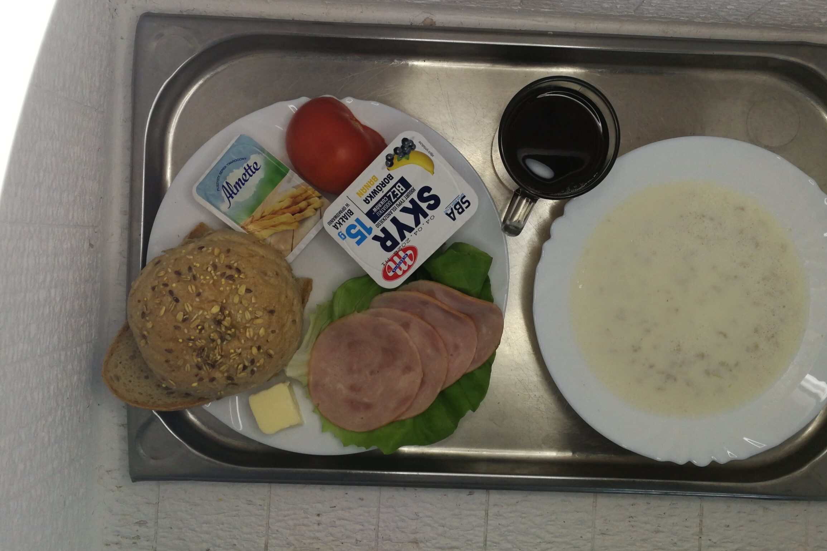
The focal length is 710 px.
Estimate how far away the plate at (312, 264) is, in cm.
50.9
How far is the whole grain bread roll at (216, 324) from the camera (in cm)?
46.1
